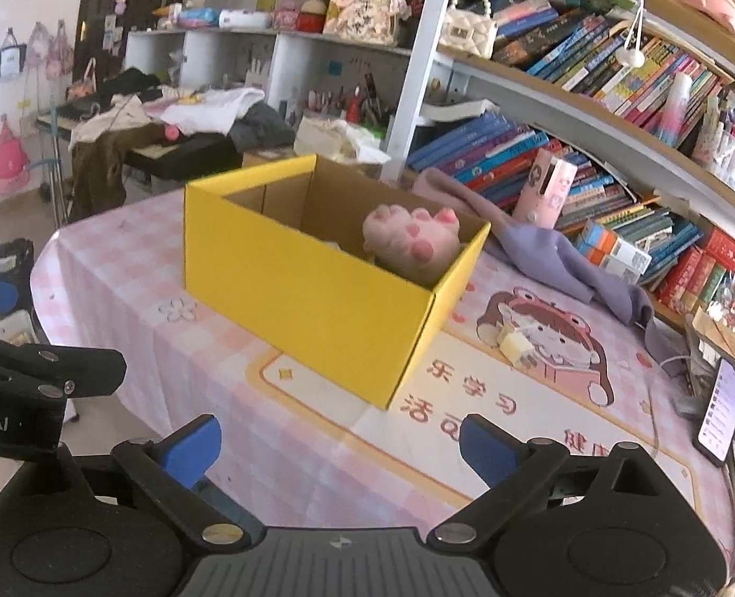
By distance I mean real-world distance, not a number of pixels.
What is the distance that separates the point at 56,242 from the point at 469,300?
0.559m

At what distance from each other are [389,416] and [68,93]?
98.35 inches

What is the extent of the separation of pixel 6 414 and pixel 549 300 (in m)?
0.643

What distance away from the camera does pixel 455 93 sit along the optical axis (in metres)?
0.894

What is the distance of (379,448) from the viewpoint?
0.284m

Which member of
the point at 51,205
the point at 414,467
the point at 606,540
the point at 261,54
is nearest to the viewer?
the point at 606,540

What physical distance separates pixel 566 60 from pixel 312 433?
2.550 feet

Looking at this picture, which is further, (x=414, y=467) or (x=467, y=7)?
(x=467, y=7)

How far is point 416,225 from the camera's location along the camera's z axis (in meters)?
0.399

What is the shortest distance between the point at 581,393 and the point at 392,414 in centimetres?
24.7

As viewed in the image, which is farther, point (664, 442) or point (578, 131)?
point (578, 131)

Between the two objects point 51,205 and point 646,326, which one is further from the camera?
point 51,205

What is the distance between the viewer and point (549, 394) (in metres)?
0.390

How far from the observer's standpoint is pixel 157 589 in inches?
1.46

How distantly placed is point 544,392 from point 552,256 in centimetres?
29.9

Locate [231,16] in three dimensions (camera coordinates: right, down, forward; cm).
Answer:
(-36.2, -80.9, 86.6)

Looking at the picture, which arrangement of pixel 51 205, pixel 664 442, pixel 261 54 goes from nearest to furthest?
pixel 664 442 → pixel 261 54 → pixel 51 205

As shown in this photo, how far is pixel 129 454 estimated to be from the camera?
0.235 feet

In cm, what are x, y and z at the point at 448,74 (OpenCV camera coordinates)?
(20.9, -55.9, 86.1)

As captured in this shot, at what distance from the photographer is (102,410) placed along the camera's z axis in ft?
3.112

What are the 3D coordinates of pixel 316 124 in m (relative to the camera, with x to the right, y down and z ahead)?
(-0.084, -0.302, 0.634)

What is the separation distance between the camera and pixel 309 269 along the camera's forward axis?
287 millimetres

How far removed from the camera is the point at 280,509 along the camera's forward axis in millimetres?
326
